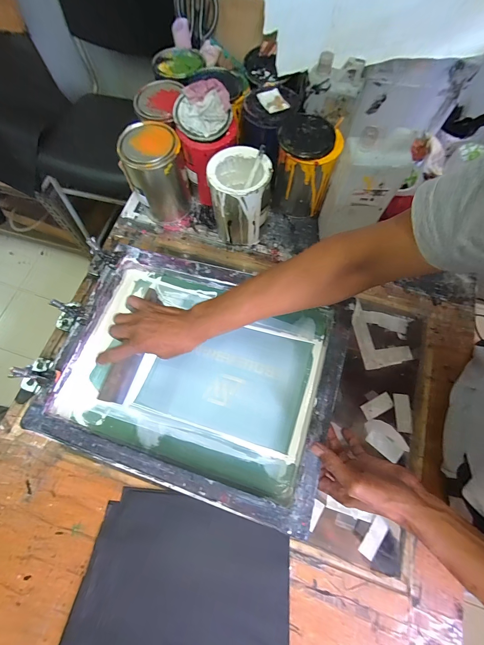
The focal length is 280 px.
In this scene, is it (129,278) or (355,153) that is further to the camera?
(129,278)

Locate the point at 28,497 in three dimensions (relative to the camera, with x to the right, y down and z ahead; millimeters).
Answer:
(-335, 274, 446)

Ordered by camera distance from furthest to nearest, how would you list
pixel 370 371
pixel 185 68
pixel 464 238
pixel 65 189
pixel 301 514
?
pixel 65 189 > pixel 185 68 > pixel 370 371 > pixel 301 514 > pixel 464 238

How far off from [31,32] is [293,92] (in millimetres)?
868

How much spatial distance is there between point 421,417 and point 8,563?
0.677 metres

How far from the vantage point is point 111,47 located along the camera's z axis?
2.610 feet

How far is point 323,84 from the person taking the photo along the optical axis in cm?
48.1

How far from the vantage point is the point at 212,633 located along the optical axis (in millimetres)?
383

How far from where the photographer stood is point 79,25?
0.759 m

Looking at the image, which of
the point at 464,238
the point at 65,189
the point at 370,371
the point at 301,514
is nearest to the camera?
the point at 464,238

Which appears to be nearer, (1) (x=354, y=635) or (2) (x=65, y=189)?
(1) (x=354, y=635)

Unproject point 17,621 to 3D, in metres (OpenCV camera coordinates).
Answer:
(-0.311, 0.414, 0.394)

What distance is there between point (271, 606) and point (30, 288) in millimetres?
1633

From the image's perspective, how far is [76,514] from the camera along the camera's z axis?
0.437 m

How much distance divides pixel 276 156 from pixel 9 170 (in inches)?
31.69

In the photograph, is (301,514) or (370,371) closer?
(301,514)

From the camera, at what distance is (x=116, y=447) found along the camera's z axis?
424 mm

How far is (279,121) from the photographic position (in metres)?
0.511

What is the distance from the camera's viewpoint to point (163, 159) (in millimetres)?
486

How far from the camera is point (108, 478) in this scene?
45.6 centimetres

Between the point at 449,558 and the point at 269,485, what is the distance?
0.211 m

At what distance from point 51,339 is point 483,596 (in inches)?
26.89

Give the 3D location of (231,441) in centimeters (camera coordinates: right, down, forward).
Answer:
(-1.7, 18.4, 44.1)
